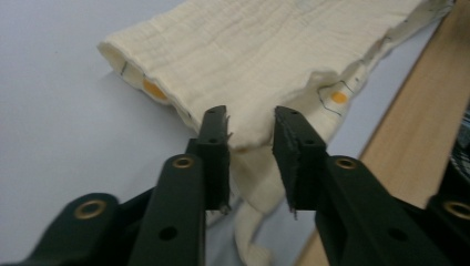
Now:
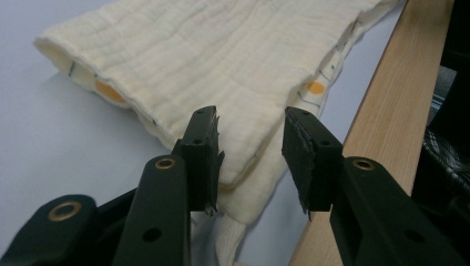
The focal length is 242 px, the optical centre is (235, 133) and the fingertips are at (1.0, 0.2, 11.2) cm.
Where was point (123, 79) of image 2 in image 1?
[166, 78]
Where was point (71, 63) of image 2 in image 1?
[124, 64]
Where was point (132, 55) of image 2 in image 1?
[174, 59]
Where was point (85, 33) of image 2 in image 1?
[138, 39]
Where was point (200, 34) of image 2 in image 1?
[234, 43]
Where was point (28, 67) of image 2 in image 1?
[89, 65]
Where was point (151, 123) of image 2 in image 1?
[187, 116]
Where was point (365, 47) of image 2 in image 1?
[393, 62]
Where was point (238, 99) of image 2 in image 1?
[263, 99]
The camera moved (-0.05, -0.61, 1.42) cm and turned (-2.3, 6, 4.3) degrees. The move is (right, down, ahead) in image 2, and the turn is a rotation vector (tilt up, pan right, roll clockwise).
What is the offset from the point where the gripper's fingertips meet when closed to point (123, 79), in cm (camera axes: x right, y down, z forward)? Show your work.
Match in image 1: (166, 78)
Lens distortion: small
With the camera's turn undone = (166, 78) rotated by (2.3, -6, -4.3) degrees = (132, 72)
Disparity in x = 132 − 123 = 9 px, too small to triangulate
Estimated depth ≈ 12.4 cm
Right of the camera = (x − centre x) × depth / focal length = (123 − 235) × 12.4 / 242 = -5.7 cm
Down from the camera = (y − centre y) × depth / focal length = (79 − 133) × 12.4 / 242 = -2.8 cm
From the fingertips = (right, down, depth) − fingertips = (-5.7, -2.8, 12.4) − (1.0, 0.2, 11.2) = (-6.7, -3.0, 1.2) cm
Would closing now pinch that exact spot? no
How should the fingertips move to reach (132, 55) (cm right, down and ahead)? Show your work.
Match in image 1: (174, 59)
Lens distortion: small
With the camera's turn undone = (174, 59) rotated by (2.3, -6, -4.3) degrees = (139, 52)
Disparity in x = 139 − 132 = 7 px, too small to triangulate
Estimated depth ≈ 14.0 cm
Right of the camera = (x − centre x) × depth / focal length = (132 − 235) × 14.0 / 242 = -6.0 cm
Down from the camera = (y − centre y) × depth / focal length = (55 − 133) × 14.0 / 242 = -4.5 cm
From the fingertips = (right, down, depth) − fingertips = (-6.0, -4.5, 14.0) − (1.0, 0.2, 11.2) = (-7.0, -4.7, 2.8) cm
Would closing now pinch that exact spot? no
